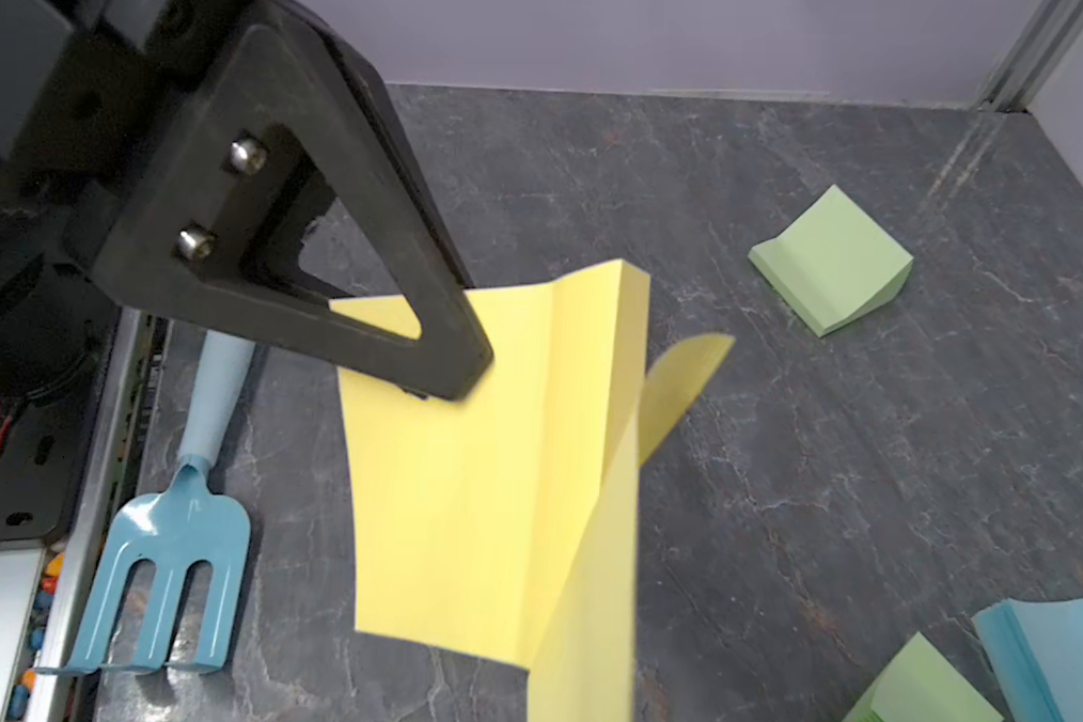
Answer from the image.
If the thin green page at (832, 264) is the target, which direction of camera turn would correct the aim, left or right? Right
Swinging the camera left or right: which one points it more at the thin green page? Right
